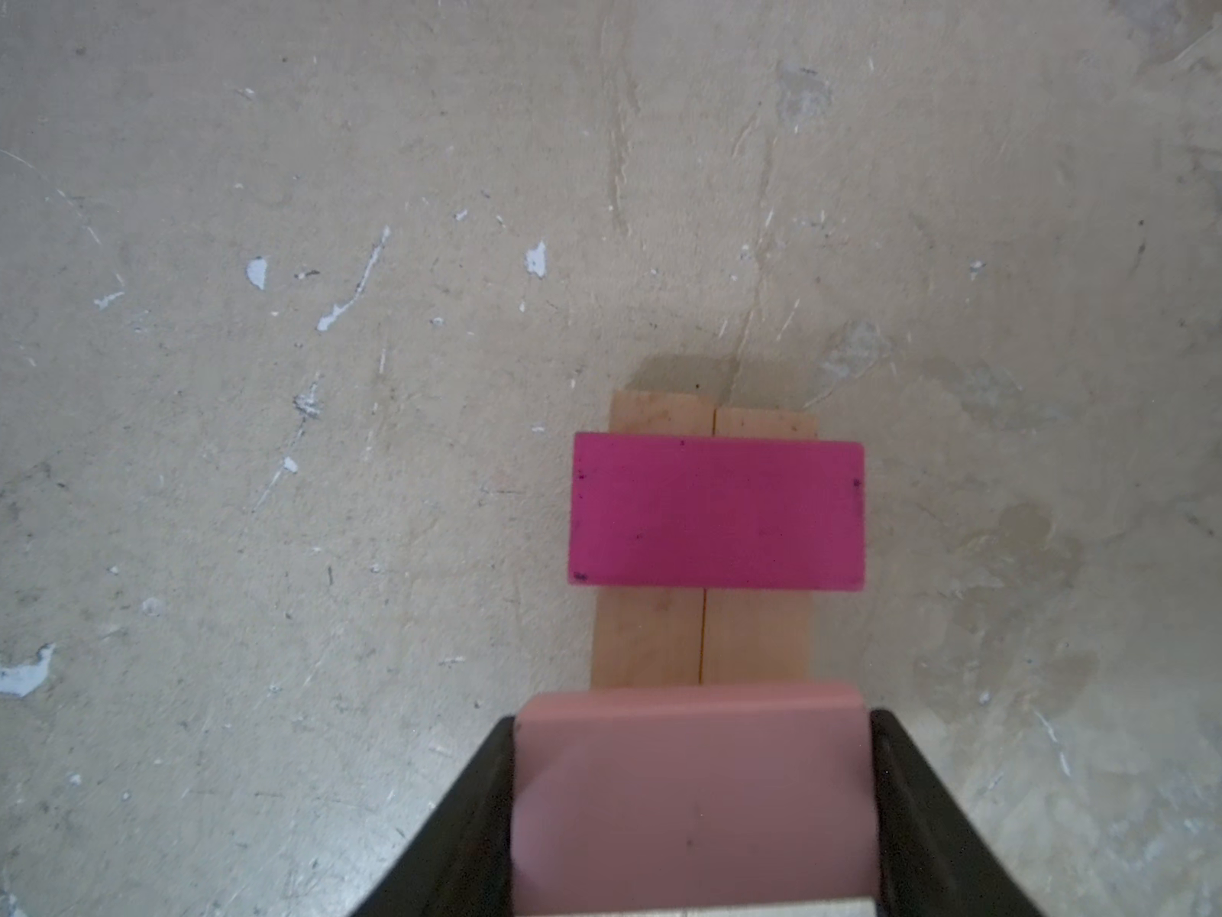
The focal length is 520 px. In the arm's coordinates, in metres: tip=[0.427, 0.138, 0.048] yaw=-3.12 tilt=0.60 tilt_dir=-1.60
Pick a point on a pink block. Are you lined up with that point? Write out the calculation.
Pink block: pixel (691, 801)
Spot straight below the gripper: (678, 750)
Gap right in the image ≈ 0.001 m
Gap up in the image ≈ -0.003 m
Image right, in the arm's axes = (cos(yaw), sin(yaw)) = (cos(-3.12), sin(-3.12)) = (-1.000, -0.022)
Image up, in the arm's axes = (-sin(yaw), cos(yaw)) = (0.022, -1.000)
Move = gap right · image right + gap up · image up = 0.001 · (-1.000, -0.022) + (-0.003) · (0.022, -1.000) = (-0.001, 0.003) m
Target = tip + move = (0.427, 0.138) + (-0.001, 0.003) = (0.426, 0.141) m
Distance to move = √((-0.001)² + 0.003²) = 0.003 m
Lined up (within 0.02 m)? 0.003 < 0.02, so yes
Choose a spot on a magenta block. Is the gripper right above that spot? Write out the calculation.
Magenta block: pixel (716, 510)
Spot straight below the gripper: (678, 750)
Gap right in the image ≈ 0.008 m
Gap up in the image ≈ 0.041 m
Image right, in the arm's axes = (cos(yaw), sin(yaw)) = (cos(-3.12), sin(-3.12)) = (-1.000, -0.022)
Image up, in the arm's axes = (-sin(yaw), cos(yaw)) = (0.022, -1.000)
Move = gap right · image right + gap up · image up = 0.008 · (-1.000, -0.022) + 0.041 · (0.022, -1.000) = (-0.007, -0.041) m
Target = tip + move = (0.427, 0.138) + (-0.007, -0.041) = (0.420, 0.097) m
Distance to move = √((-0.007)² + (-0.041)²) = 0.042 m
Lined up (within 0.02 m)? 0.042 ≥ 0.02, so no
